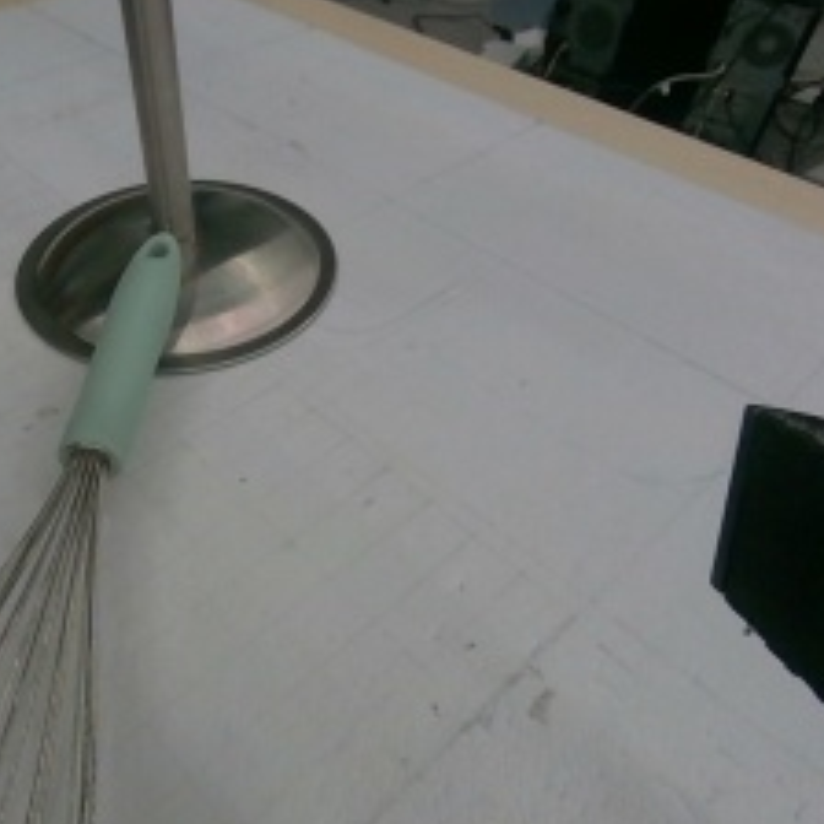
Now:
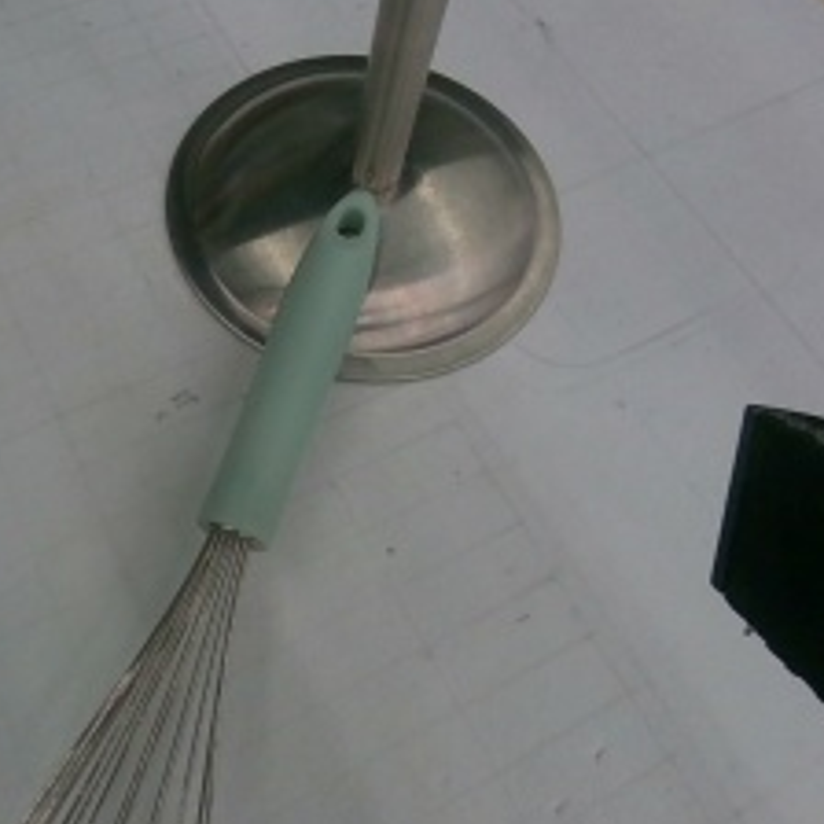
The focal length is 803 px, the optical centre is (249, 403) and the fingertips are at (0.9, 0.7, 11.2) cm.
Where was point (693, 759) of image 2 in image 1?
[542, 570]
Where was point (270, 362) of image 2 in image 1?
[104, 337]
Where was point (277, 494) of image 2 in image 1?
[126, 414]
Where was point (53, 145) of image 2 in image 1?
out of view
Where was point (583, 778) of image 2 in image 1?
[451, 607]
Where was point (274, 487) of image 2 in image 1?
[119, 412]
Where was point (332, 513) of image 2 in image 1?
[188, 464]
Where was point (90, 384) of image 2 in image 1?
out of view
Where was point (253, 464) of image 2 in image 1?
[101, 394]
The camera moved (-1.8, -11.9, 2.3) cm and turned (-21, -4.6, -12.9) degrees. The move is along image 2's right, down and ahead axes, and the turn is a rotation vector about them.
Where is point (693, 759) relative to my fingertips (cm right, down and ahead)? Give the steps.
Same point in image 1: (542, 570)
Lens distortion: small
With the camera's turn undone = (542, 570) rotated by (21, 4.6, 12.9) degrees = (597, 345)
Disparity in y = 345 - 759 = -414 px
Pixels from centre = 345 - 403 = -58 px
Depth = (focal length * move down - pixels from centre * move ahead) / disparity = (803 * (-11.9) - (-58) * 2.3) / (-414) = (-9555.7 - (-133.4)) / (-414) = -9422.3 / (-414) = 22.8 cm
Right of the camera: about 12.8 cm
Down from the camera: about 10.2 cm
Offset = (right, down, depth) - fingertips = (12.8, 10.2, 22.8) - (0.9, 0.7, 11.2) = (11.9, 9.5, 11.6) cm
Between the fingers? no
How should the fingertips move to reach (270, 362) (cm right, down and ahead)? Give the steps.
Same point in image 1: (104, 337)
Lens distortion: small
With the camera's turn undone = (104, 337) rotated by (21, 4.6, 12.9) degrees = (213, -6)
Disparity in y = -6 - 362 = -368 px
Pixels from centre = -6 - 403 = -409 px
Depth = (focal length * move down - pixels from centre * move ahead) / disparity = (803 * (-11.9) - (-409) * 2.3) / (-368) = (-9555.7 - (-940.7)) / (-368) = -8615 / (-368) = 23.4 cm
Right of the camera = (x - centre x) * depth / focal length = (270 - 249) * 23.4 / 803 = 0.6 cm
Down from the camera = (y - centre y) * depth / focal length = (362 - 403) * 23.4 / 803 = -1.2 cm
Offset = (right, down, depth) - fingertips = (0.6, -1.2, 23.4) - (0.9, 0.7, 11.2) = (-0.3, -1.9, 12.2) cm
Between the fingers? no
